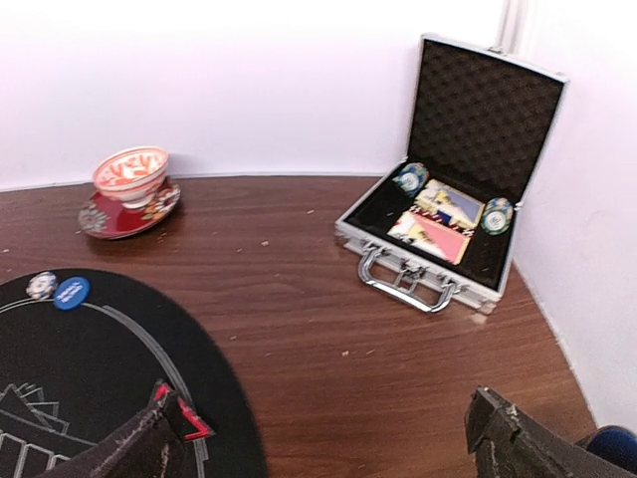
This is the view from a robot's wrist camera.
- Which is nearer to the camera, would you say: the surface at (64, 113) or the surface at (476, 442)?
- the surface at (476, 442)
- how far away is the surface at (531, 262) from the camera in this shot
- 44.7cm
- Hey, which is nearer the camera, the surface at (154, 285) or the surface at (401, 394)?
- the surface at (401, 394)
